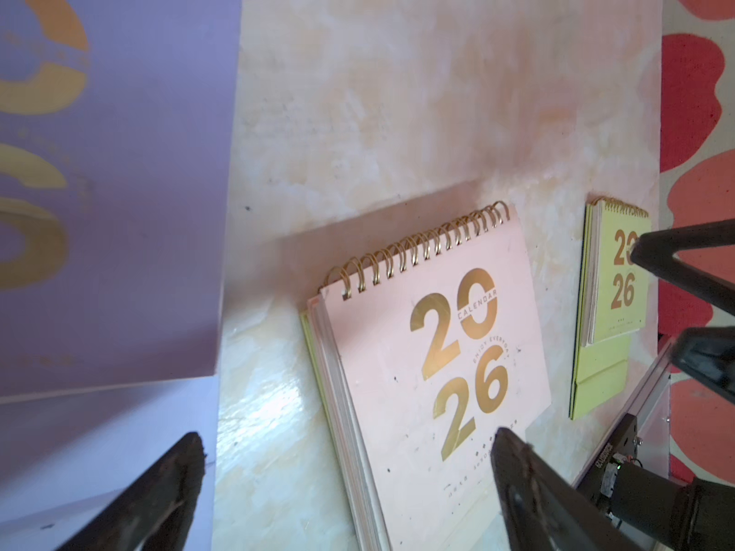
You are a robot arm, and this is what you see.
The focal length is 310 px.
What's the distance from my viewpoint to point (391, 274)?
I'd say 13.8 centimeters.
distance from point (548, 283) to the yellow-green calendar near (311, 341)?
Roughly 24.2 centimeters.
Estimate how far from the lens the yellow-green calendar near (311, 341) is.
Around 14.5 centimeters.
